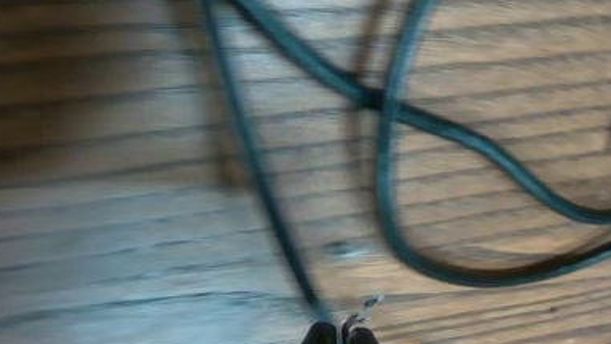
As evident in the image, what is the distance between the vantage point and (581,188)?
5.85 inches

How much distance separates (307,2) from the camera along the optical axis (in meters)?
0.105

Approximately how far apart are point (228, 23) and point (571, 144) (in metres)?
0.101

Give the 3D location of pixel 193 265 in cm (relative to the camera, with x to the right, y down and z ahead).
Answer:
(-2.5, 2.1, 11.8)

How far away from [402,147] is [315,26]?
1.44 inches

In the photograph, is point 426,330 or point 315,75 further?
point 426,330

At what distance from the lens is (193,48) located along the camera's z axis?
10.2cm

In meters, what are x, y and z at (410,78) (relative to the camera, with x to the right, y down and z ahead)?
(0.025, -0.022, 0.118)

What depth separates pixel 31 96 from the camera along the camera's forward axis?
9.6cm

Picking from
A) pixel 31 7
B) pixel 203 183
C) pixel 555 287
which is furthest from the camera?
pixel 555 287

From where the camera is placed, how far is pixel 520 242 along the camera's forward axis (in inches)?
5.84

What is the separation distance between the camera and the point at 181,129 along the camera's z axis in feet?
0.350

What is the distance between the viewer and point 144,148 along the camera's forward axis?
0.106m

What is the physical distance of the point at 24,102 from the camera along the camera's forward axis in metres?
0.096

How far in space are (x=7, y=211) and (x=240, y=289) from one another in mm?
51

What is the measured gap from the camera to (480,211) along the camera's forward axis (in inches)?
5.47

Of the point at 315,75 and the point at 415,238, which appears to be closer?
the point at 315,75

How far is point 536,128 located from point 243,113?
8.0cm

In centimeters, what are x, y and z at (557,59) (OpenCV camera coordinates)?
(6.6, -2.9, 12.9)

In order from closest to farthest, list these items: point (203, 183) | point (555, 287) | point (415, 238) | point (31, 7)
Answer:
1. point (31, 7)
2. point (203, 183)
3. point (415, 238)
4. point (555, 287)

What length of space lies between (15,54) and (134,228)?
1.56 inches

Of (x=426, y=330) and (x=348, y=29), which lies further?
(x=426, y=330)

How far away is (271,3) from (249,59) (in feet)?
0.039
